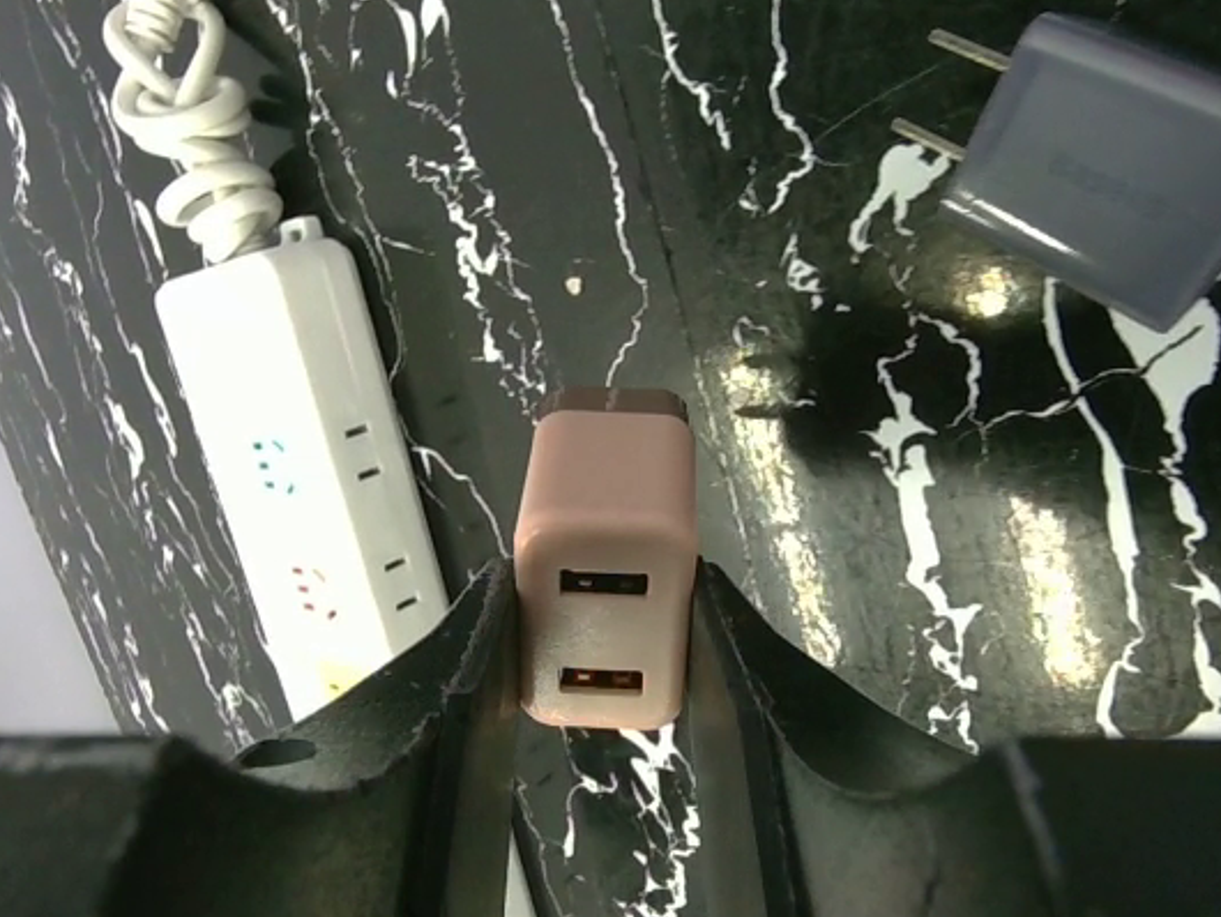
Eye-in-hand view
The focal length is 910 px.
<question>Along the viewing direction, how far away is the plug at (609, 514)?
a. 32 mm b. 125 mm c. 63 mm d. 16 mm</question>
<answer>b</answer>
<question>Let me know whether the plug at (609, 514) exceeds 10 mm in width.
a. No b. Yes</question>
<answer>b</answer>
